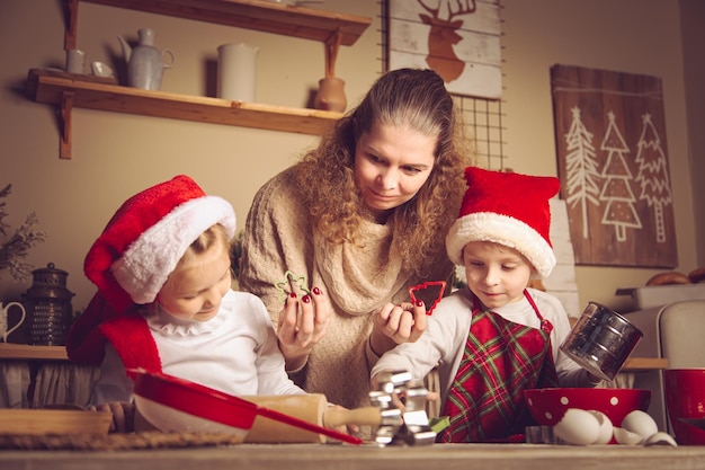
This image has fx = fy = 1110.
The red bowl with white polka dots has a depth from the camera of 6.6 feet.
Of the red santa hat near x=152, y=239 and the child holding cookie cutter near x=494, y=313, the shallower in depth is the red santa hat.
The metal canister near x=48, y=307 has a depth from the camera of 12.0 feet.
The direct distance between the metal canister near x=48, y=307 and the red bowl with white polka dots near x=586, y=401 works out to 7.2 feet.
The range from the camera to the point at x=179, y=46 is 14.5 feet.
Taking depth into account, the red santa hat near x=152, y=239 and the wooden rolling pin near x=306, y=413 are 1.6 feet apart.
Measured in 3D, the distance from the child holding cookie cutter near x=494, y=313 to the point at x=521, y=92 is 8.4 feet.
